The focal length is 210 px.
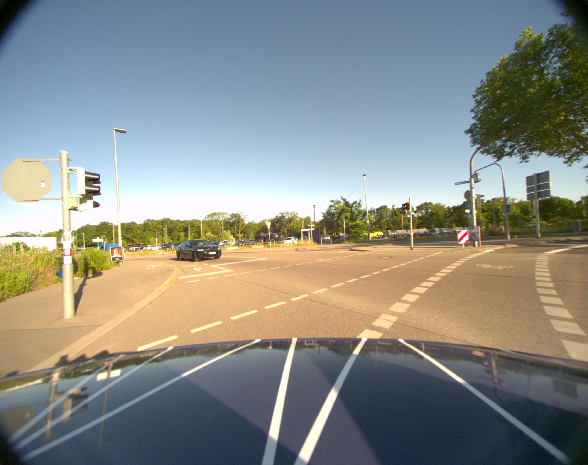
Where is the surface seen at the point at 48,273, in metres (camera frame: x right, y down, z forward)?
(-10.84, 1.69, 9.07)

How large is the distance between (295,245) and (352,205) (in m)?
10.2

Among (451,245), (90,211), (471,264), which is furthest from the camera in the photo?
(451,245)

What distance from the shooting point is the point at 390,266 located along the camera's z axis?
29.0ft

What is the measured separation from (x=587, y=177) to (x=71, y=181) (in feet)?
137

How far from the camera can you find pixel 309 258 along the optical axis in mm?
12988

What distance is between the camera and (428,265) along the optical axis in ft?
27.6

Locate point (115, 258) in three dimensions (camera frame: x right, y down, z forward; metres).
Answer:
(-10.95, 1.47, 12.59)

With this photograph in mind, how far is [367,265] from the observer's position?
9.34m

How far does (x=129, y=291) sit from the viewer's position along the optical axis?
6628 mm

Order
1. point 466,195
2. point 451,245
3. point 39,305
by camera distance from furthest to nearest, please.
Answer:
point 451,245, point 466,195, point 39,305

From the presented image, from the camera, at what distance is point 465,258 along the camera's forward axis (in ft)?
31.7

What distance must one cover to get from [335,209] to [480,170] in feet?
51.2

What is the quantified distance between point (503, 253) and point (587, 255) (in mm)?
2459

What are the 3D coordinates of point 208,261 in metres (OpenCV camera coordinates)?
(-6.47, 2.02, 15.45)

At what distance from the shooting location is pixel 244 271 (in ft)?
32.7

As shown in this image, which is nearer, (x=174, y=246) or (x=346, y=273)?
(x=346, y=273)

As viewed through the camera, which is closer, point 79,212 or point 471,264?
point 79,212

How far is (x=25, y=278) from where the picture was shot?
6.16 m

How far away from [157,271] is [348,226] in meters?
25.0

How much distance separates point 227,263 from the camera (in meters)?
13.6

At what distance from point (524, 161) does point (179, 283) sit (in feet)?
115

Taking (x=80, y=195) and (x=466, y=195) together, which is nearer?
(x=80, y=195)
